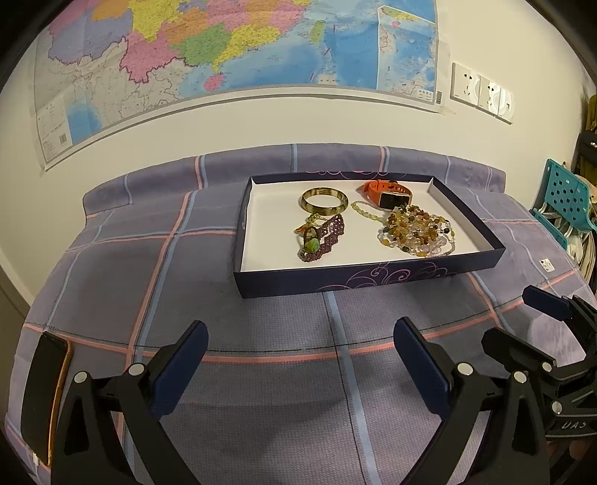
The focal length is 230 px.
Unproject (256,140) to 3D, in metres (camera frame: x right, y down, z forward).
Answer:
(-0.077, -0.210, 0.363)

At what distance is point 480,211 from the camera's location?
0.30 meters

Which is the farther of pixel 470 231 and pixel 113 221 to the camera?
pixel 113 221

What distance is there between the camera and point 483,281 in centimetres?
19.5

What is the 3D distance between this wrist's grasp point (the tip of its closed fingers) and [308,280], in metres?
0.06

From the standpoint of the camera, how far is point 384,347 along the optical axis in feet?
0.51

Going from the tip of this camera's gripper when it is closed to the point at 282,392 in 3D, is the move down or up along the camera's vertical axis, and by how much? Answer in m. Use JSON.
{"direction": "down", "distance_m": 0.055}

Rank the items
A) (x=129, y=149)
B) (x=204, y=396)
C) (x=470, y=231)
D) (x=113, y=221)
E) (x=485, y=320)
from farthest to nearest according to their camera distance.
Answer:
(x=129, y=149), (x=113, y=221), (x=470, y=231), (x=485, y=320), (x=204, y=396)

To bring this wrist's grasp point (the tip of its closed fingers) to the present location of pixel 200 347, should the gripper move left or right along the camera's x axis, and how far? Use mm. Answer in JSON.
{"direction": "left", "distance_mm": 47}

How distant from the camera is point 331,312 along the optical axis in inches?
7.11

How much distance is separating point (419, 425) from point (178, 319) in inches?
8.05

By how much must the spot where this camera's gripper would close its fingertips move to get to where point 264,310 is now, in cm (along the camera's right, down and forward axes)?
(-2.8, 0.9, 5.1)

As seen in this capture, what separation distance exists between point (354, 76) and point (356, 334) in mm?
397

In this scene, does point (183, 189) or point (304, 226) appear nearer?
point (304, 226)

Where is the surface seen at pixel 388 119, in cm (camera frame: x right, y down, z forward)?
(17.1, -26.3, 35.4)

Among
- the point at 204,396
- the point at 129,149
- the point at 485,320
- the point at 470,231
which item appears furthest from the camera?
the point at 129,149

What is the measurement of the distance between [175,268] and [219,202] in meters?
0.13

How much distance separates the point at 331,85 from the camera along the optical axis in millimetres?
306

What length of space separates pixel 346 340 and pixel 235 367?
8.4 cm

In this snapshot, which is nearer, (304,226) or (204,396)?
(204,396)

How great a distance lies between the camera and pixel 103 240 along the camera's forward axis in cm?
24.7

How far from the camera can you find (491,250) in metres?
0.18

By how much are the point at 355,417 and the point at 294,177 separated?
0.29m

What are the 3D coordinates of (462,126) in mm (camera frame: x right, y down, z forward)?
(369, -297, 353)

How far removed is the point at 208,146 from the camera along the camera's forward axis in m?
0.36

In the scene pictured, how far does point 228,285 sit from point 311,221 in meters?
0.12

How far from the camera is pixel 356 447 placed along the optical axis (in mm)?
103
